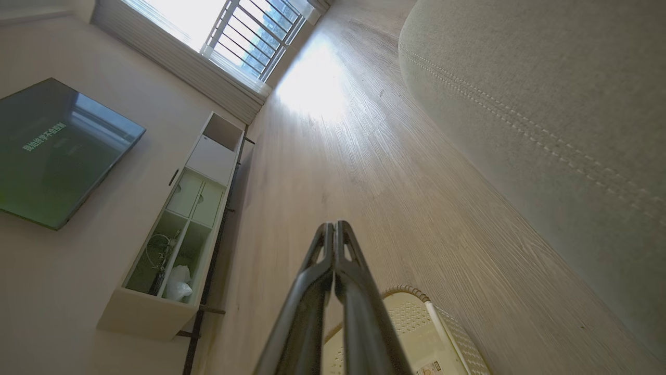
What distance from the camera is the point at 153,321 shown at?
118.0 cm

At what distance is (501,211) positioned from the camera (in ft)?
1.631

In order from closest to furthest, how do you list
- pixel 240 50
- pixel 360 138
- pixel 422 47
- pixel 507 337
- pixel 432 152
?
pixel 422 47 < pixel 507 337 < pixel 432 152 < pixel 360 138 < pixel 240 50

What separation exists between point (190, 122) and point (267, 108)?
0.870 meters

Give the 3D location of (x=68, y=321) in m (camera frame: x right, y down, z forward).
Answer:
(-1.197, 0.605, 1.111)

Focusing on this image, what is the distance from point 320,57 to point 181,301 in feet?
6.602

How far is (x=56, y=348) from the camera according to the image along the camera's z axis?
103.0 centimetres

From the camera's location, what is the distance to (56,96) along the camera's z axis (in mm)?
1743

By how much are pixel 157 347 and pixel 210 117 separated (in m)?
1.914

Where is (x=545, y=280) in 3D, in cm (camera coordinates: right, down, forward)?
(33.4, 14.6, 39.7)

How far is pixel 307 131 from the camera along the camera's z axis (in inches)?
62.87

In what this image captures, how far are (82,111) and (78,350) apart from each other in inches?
64.05

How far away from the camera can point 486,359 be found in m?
0.408

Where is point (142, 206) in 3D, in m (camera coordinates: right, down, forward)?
(-1.287, 0.127, 1.734)

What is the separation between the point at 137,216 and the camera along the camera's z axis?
166.3 cm

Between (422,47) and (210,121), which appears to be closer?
(422,47)

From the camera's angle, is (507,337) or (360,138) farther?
(360,138)

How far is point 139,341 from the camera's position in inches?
49.07

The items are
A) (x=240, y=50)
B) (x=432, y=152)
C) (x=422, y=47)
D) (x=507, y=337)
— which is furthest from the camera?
(x=240, y=50)

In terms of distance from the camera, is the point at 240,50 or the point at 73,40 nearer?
the point at 73,40

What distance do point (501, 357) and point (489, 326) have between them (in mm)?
45

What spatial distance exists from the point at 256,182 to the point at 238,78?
1959mm

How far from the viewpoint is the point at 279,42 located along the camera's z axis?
328.7 cm
